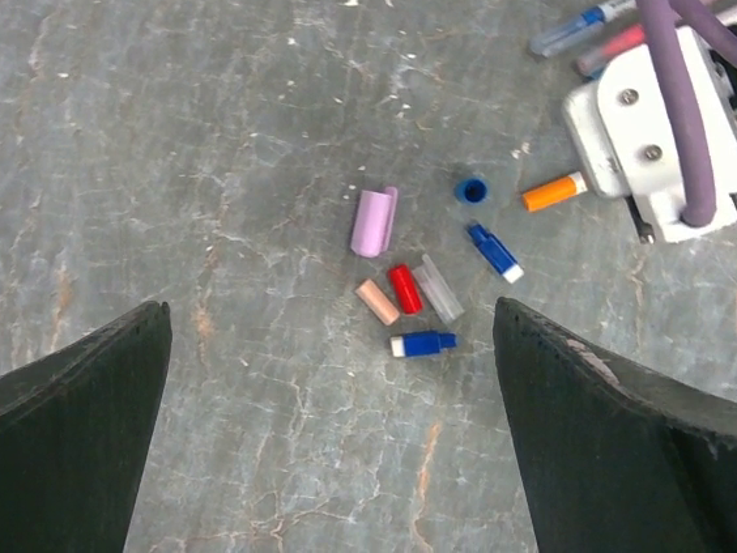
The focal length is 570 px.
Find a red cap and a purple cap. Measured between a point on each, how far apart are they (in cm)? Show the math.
Red cap: pixel (399, 275), depth ≈ 35.5 cm
Purple cap: pixel (375, 203), depth ≈ 34.2 cm
Offset in the image plane ≈ 4.7 cm
Depth offset = 35.5 - 34.2 = 1.3 cm
Total distance = √(offset in the image plane² + depth offset²) = √(4.7² + 1.3²) = 4.9 cm
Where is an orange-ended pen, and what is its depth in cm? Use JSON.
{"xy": [561, 190], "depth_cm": 34.0}
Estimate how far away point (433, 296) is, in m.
0.356
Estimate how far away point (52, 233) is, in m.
0.383
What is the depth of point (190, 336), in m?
0.379
